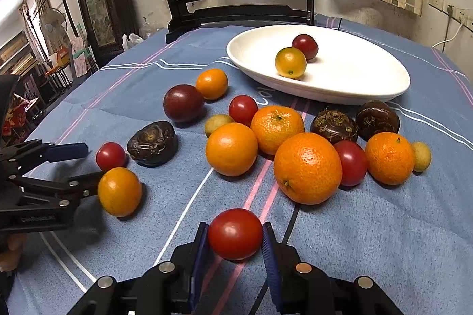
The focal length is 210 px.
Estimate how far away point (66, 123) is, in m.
0.275
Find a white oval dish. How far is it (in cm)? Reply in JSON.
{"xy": [346, 81], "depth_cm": 22.0}
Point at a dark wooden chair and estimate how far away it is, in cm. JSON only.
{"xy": [235, 10], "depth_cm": 38.5}
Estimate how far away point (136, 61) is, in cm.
37.2
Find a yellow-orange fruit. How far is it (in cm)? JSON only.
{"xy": [289, 62], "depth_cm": 19.9}
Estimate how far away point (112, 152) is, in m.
0.170
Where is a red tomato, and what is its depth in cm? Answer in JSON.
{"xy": [235, 234], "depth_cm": 10.6}
